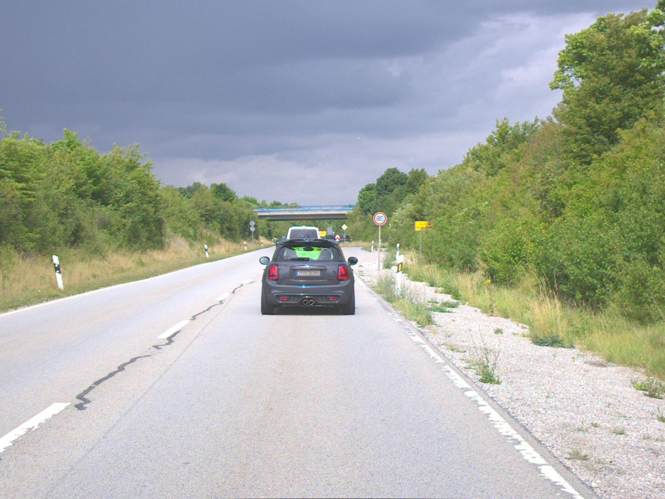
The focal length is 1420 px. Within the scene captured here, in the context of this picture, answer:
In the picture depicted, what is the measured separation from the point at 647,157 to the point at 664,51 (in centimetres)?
871

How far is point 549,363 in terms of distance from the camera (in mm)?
19119

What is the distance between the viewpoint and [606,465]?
9.61 metres

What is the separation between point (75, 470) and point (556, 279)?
23984 mm

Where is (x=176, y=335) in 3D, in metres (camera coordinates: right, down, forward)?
(-2.31, 1.27, 21.18)

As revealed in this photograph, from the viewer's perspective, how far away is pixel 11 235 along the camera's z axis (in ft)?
165

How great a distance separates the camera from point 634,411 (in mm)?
13723

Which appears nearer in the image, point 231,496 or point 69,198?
point 231,496

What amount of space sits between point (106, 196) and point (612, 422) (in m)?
67.9

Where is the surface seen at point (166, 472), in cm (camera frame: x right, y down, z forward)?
(-107, 142, 918)

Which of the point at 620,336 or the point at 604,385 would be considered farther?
the point at 620,336

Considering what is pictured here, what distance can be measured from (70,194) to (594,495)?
55622 mm

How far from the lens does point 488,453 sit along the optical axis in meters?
9.95

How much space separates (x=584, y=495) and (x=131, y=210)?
235ft

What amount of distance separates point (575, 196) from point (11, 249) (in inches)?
758

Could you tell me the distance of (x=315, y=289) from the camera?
25.1 metres

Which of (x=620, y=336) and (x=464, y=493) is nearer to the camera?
(x=464, y=493)

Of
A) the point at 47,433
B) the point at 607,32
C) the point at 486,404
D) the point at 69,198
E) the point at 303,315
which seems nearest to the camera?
the point at 47,433

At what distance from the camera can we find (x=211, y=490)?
8.52 metres

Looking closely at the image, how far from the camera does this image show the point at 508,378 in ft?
50.9

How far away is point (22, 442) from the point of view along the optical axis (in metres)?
10.4

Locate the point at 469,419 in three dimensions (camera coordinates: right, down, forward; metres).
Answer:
(1.13, 1.40, 11.75)

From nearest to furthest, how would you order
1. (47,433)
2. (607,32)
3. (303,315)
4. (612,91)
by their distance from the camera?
(47,433) < (303,315) < (612,91) < (607,32)
